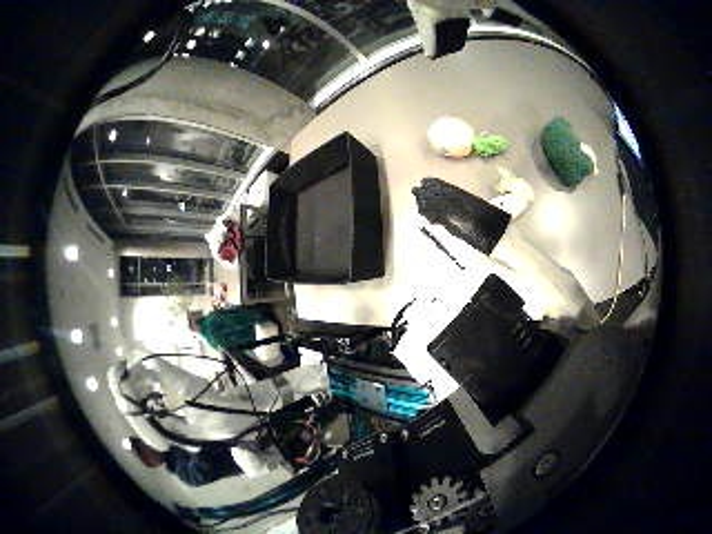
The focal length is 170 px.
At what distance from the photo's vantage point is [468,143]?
10.10 inches

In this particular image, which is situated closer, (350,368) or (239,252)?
(350,368)

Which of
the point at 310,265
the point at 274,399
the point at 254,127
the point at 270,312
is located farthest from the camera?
the point at 270,312

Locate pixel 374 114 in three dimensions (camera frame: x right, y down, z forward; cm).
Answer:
(7.3, -52.0, 45.9)

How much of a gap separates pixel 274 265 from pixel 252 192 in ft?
6.918

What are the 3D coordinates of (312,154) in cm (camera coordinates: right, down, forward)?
(-12.3, -32.3, 43.6)

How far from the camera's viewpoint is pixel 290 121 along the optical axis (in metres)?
1.170

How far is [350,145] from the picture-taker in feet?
1.139

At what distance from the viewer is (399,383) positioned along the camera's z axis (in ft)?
1.115

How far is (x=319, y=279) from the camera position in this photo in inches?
19.08

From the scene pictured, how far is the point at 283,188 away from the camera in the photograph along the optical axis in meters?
0.620

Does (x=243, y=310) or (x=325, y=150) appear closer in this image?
(x=325, y=150)

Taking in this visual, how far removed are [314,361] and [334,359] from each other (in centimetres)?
9.2

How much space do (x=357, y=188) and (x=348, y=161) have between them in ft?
0.660

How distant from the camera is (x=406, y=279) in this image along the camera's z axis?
0.406m

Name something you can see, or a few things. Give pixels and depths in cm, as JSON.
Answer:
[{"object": "black container", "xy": [330, 210], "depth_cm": 56.6}]

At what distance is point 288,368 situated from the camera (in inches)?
26.20

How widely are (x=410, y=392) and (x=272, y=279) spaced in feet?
1.793
